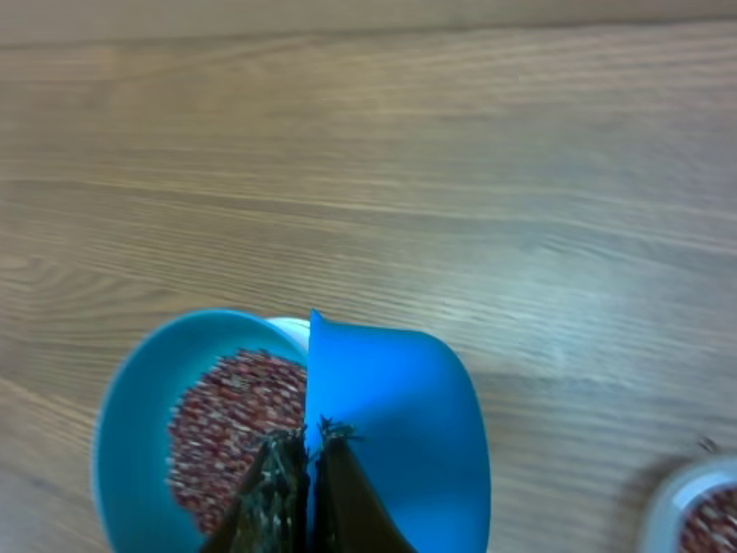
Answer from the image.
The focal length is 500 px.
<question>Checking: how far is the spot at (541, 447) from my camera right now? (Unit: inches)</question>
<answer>From where the picture was taken, the spot at (541, 447) is about 12.9 in away.</answer>
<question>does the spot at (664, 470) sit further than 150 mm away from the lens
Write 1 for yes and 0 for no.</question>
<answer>1</answer>
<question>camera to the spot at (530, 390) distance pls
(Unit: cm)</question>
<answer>In this image, the depth of the spot at (530, 390) is roughly 33.6 cm.</answer>
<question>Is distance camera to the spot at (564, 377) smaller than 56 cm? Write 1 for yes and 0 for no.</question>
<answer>1</answer>
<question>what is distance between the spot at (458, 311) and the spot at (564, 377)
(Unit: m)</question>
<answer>A straight line from the spot at (458, 311) to the spot at (564, 377) would be 0.079 m long.</answer>
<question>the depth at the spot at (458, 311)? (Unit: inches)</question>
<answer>Seen from the camera, the spot at (458, 311) lies at a depth of 14.2 in.</answer>
